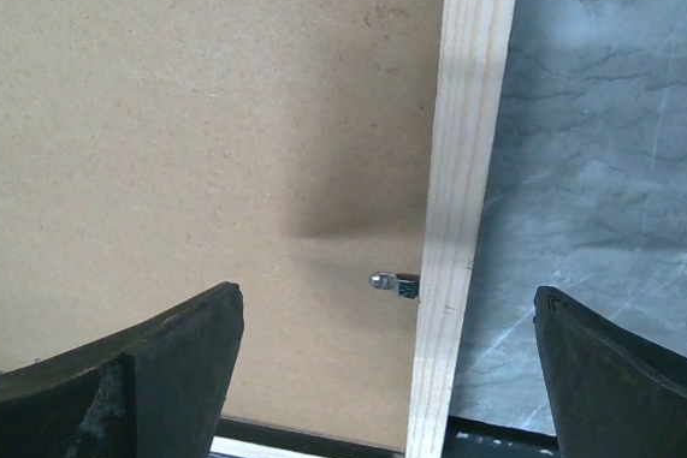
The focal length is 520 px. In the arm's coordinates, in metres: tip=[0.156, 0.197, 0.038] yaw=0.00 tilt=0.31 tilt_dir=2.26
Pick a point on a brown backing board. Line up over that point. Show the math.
Brown backing board: pixel (161, 100)
Where the gripper would land: (407, 234)
Gap right in the picture ≈ -0.077 m
Gap up in the picture ≈ 0.041 m
Picture right, in the arm's axes = (cos(yaw), sin(yaw)) = (cos(0.00), sin(0.00)) = (1.000, 0.000)
Picture up, in the arm's axes = (-sin(yaw), cos(yaw)) = (0.000, 1.000)
Move = gap right * picture right + gap up * picture up = -0.077 * (1.000, 0.000) + 0.041 * (0.000, 1.000) = (-0.077, 0.041) m
New position = tip + move = (0.156, 0.197) + (-0.077, 0.041) = (0.079, 0.238) m
Distance to move = sqrt((-0.077)^2 + 0.041^2) = 0.087 m
Already lined up (within 0.02 m)? 0.087 >= 0.02, so no
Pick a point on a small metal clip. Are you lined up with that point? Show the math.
Small metal clip: pixel (384, 280)
Where the gripper would land: (407, 234)
Gap right in the picture ≈ -0.008 m
Gap up in the picture ≈ -0.022 m
Picture right, in the arm's axes = (cos(yaw), sin(yaw)) = (cos(0.00), sin(0.00)) = (1.000, 0.000)
Picture up, in the arm's axes = (-sin(yaw), cos(yaw)) = (0.000, 1.000)
Move = gap right * picture right + gap up * picture up = -0.008 * (1.000, 0.000) + (-0.022) * (0.000, 1.000) = (-0.008, -0.022) m
New position = tip + move = (0.156, 0.197) + (-0.008, -0.022) = (0.148, 0.175) m
Distance to move = sqrt((-0.008)^2 + (-0.022)^2) = 0.023 m
Lined up (within 0.02 m)? 0.023 >= 0.02, so no
